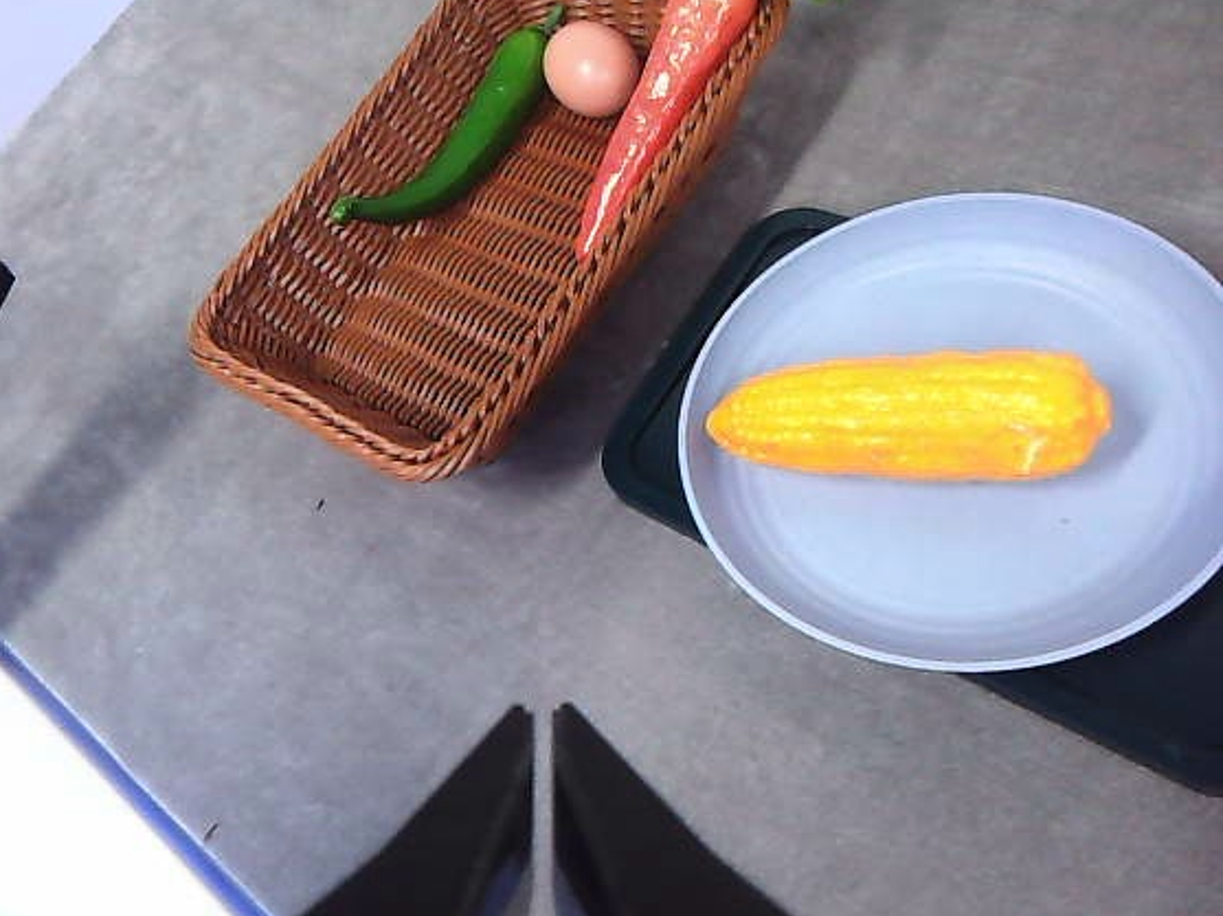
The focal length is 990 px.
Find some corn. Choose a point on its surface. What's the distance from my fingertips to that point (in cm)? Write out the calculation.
Where the fingertips would meet: pixel (545, 733), depth ≈ 12.3 cm
Corn: pixel (910, 414), depth ≈ 34.5 cm
Forward = object depth - fingertip depth = 34.5 - 12.3 = 22.2 cm
Right of the fingertips ≈ 12.8 cm
Down from the fingertips ≈ -5.8 cm
Total distance = sqrt(forward^2 + right^2 + down^2) = sqrt(22.2^2 + 12.8^2 + (-5.8)^2) = 26.3 cm
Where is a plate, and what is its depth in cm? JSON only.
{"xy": [960, 565], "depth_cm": 35.8}
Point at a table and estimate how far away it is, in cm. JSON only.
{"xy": [260, 611], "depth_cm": 47.3}
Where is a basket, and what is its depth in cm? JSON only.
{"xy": [365, 334], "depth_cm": 51.9}
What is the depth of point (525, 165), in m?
0.531
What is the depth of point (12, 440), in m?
0.600
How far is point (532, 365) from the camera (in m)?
0.405
